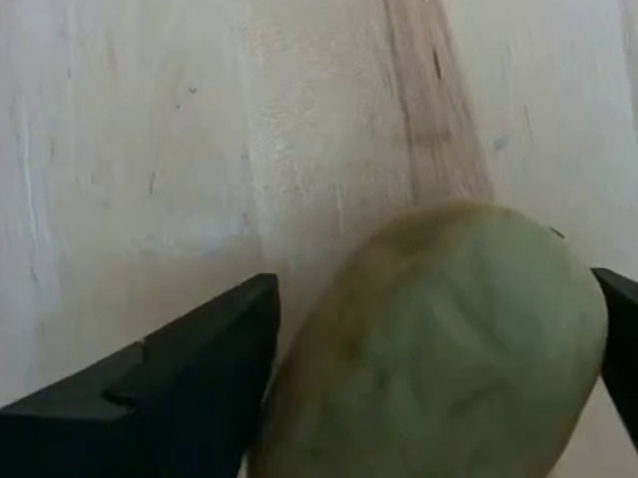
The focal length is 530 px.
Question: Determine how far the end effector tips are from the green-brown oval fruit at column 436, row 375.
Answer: 0.9 in

